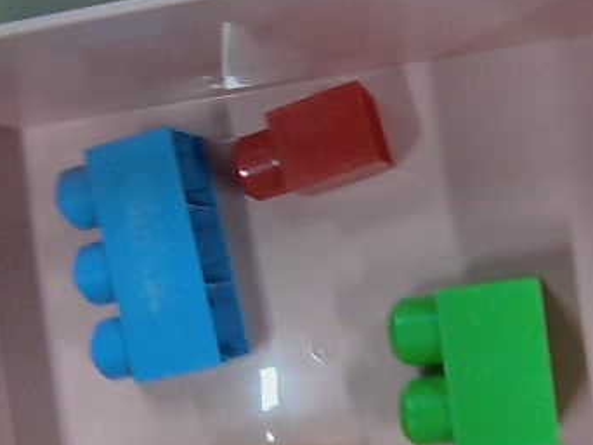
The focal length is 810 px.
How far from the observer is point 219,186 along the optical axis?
1.137 ft

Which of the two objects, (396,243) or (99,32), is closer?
(99,32)

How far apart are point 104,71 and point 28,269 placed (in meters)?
0.112

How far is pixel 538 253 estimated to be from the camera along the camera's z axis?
0.309 m

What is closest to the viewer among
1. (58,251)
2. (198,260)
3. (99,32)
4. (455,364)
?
(99,32)

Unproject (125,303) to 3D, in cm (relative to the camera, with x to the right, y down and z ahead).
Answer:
(-6.6, 3.2, 32.2)

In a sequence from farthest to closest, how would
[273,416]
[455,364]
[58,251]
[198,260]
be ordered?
[58,251], [273,416], [198,260], [455,364]

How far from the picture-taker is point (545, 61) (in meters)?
0.309

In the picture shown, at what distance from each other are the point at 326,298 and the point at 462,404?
0.076 m

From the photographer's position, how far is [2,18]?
1.236 ft

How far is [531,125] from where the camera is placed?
1.019 ft

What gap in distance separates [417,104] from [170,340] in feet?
0.440

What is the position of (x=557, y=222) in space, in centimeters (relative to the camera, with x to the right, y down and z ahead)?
(10.2, 0.0, 30.7)

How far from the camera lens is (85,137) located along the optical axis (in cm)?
36.3

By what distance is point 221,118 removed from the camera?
34.7 cm

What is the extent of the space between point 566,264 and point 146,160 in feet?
0.550

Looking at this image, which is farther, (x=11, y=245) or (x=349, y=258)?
(x=11, y=245)

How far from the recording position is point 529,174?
1.019 ft

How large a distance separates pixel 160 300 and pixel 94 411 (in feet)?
0.255

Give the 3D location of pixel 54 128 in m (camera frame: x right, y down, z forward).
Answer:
(-0.104, -0.040, 0.367)

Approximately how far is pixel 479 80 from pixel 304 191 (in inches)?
3.23

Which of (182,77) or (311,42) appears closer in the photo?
(311,42)

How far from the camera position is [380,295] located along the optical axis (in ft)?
1.073
